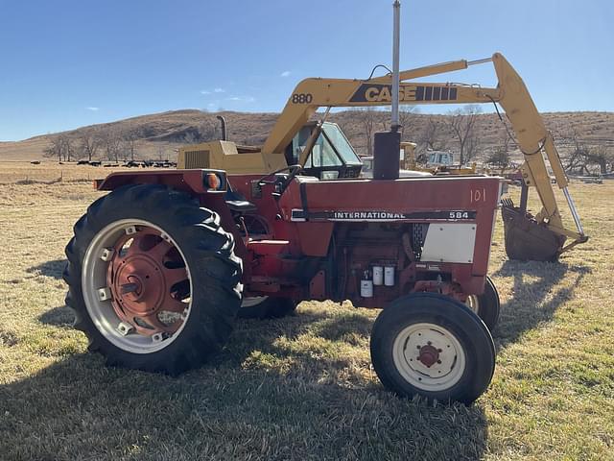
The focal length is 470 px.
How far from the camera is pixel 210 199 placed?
3.65 meters

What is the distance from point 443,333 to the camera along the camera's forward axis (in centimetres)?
285

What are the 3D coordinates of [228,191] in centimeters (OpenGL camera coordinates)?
(-64, 32, -388)

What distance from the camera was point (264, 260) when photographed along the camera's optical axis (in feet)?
12.1

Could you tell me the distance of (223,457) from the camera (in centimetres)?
239

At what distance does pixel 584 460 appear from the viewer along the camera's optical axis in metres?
2.40

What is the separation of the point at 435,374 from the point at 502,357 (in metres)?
1.09

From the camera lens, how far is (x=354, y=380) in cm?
328

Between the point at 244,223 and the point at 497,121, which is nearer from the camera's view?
the point at 244,223

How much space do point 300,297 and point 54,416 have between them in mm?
1827

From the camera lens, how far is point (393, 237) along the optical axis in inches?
134

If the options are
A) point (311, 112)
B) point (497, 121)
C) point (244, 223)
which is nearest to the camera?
point (244, 223)

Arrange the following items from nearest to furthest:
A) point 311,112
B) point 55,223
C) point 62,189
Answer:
1. point 311,112
2. point 55,223
3. point 62,189

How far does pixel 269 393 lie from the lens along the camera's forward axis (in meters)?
3.04

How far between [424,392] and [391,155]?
1536mm

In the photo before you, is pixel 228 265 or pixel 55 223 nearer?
pixel 228 265

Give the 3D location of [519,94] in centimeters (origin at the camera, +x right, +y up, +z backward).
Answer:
(296, 189, -655)

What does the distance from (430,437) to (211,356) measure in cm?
154

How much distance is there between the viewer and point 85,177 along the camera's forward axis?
79.1 ft

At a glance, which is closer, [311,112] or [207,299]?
[207,299]

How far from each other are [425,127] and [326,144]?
205 ft

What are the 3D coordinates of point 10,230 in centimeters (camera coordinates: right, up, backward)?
(-653, -1, -1037)

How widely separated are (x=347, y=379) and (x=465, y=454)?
1033mm
